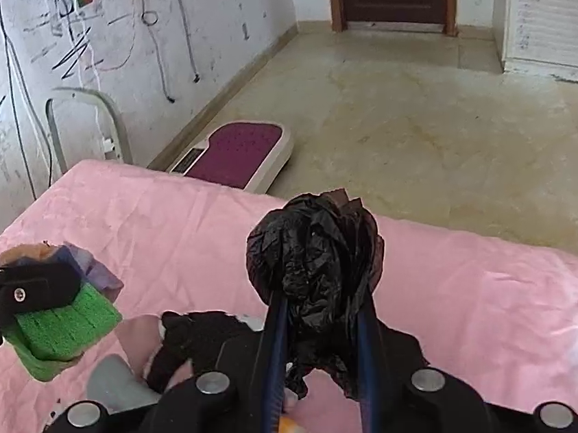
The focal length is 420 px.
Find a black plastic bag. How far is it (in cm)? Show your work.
Pixel: (317, 249)
Edge pixels: (312, 369), (316, 195)
Apparent size = sqrt((316 - 312)**2 + (369 - 195)**2) = 174 px
Actual size ~ 5.0 cm
Depth = focal length * actual size / apparent size = 420 * 5.0 / 174 = 12.1 cm
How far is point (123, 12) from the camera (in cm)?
133.9
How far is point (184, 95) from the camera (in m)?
1.818
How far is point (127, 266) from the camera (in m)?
0.288
